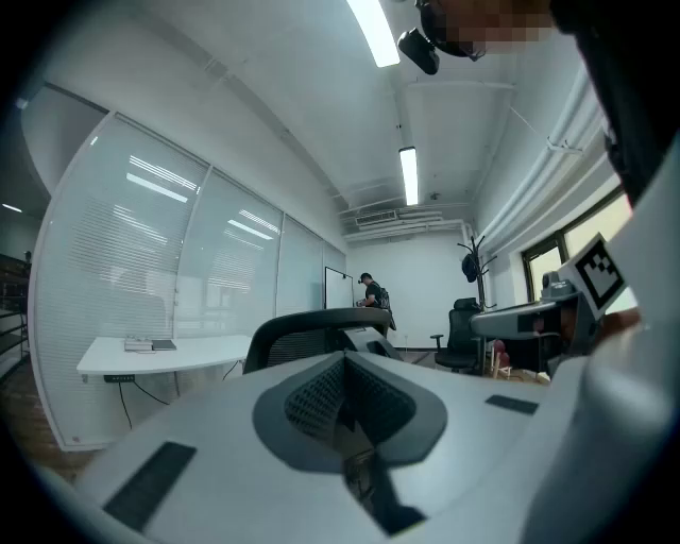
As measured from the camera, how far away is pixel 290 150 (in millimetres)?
2176

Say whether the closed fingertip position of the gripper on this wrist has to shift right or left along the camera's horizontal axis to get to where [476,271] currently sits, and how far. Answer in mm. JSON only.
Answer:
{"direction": "right", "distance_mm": 1277}

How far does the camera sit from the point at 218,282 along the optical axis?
1.227m

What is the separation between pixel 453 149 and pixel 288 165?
2608mm

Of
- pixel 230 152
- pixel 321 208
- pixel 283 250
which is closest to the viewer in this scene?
pixel 230 152

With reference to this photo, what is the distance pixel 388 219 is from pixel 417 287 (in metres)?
1.574

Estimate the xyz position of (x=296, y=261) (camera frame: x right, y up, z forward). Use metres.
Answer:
(-0.624, 0.142, 2.257)

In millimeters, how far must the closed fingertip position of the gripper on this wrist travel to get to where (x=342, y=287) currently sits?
2774

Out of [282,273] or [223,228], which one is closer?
[223,228]

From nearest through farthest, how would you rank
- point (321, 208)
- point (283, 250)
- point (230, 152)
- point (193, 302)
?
point (193, 302) < point (230, 152) < point (283, 250) < point (321, 208)

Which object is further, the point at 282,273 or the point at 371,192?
the point at 371,192

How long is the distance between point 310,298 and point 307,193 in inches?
69.86

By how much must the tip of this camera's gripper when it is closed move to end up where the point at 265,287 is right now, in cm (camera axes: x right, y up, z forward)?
(-86.1, -12.5, 160.2)

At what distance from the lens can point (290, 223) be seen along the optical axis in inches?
85.60

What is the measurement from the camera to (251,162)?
5.061 ft

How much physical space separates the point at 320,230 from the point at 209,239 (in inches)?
76.65

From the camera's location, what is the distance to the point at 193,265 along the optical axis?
3.397 feet

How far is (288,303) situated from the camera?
2024 mm

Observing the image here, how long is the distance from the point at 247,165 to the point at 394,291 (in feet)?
11.113

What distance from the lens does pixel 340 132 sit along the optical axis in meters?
1.880

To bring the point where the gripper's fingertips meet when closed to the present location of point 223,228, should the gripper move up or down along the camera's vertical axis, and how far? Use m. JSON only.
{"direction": "up", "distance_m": 0.461}

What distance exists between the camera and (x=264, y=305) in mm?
1667

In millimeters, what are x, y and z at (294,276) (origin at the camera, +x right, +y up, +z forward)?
(-633, -71, 2181)

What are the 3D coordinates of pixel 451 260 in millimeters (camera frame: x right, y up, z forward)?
(2380, 234, 3030)

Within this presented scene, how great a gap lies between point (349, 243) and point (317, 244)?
1441mm

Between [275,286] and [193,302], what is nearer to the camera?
[193,302]

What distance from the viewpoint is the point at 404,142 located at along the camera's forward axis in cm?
195.6
